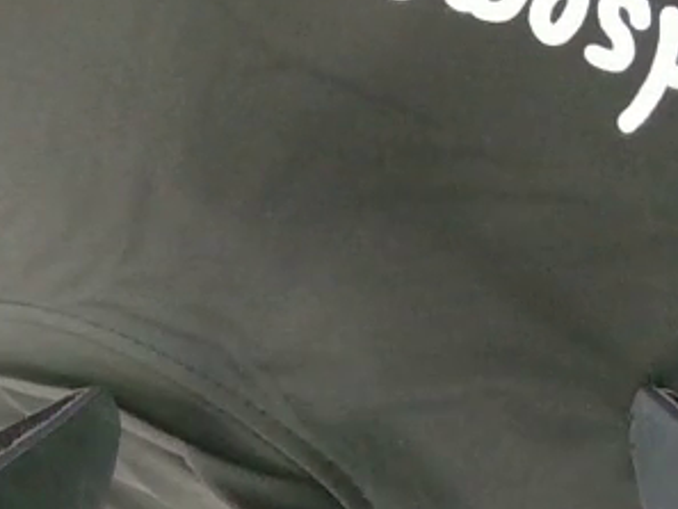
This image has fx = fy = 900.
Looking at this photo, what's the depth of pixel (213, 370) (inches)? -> Roughly 7.6 in.
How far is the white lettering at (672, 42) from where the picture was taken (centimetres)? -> Looks like 12.1 cm.
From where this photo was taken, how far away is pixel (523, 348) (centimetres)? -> 15.2 cm or so.
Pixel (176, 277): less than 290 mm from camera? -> Yes
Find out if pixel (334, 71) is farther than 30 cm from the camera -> No
